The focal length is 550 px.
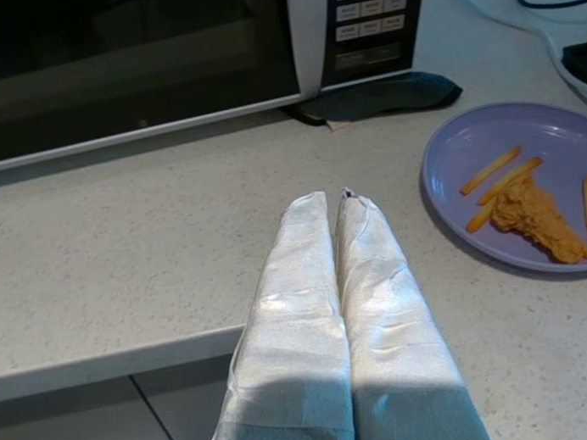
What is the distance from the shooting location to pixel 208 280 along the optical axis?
452 mm

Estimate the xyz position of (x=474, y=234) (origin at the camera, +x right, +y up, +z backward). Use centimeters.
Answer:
(15.3, -1.2, -46.9)

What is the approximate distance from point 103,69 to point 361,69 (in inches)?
9.60

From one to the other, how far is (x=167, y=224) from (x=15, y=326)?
0.498ft

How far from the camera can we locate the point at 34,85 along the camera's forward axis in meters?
0.47

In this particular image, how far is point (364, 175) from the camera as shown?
526 mm

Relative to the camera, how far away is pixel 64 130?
0.50 m

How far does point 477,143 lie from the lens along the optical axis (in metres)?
0.53

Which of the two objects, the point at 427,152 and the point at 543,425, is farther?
the point at 427,152

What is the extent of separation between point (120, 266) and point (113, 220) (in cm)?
5.5

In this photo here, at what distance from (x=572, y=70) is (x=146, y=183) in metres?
0.47

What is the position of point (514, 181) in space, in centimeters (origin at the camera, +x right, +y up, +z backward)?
(19.7, 3.4, -49.7)

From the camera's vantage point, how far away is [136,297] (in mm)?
445

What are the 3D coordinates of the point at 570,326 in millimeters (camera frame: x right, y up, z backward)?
(208, -81, -414)

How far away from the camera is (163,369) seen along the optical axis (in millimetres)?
478

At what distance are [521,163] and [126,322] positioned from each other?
0.38 metres

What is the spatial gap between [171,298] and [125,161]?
0.596 ft

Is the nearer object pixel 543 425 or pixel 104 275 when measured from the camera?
pixel 543 425

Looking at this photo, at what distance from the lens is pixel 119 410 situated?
0.53 metres

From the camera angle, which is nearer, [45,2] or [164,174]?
[45,2]

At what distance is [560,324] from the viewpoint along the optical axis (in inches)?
16.40
